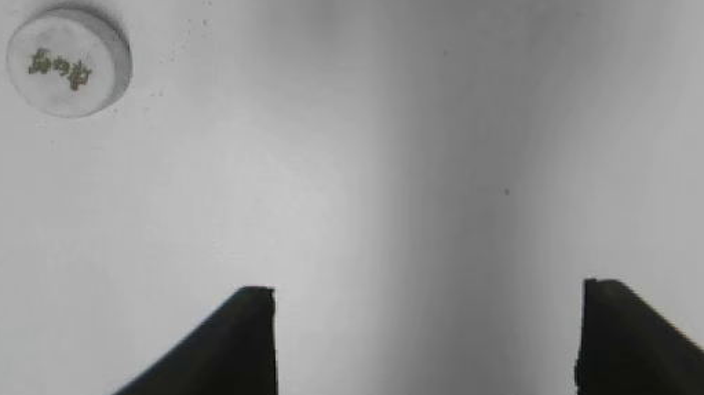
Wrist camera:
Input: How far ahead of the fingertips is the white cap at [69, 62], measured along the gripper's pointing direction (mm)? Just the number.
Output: 88
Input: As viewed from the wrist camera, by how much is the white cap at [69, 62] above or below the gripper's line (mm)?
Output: 28 up
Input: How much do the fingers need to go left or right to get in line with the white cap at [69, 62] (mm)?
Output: 97 left
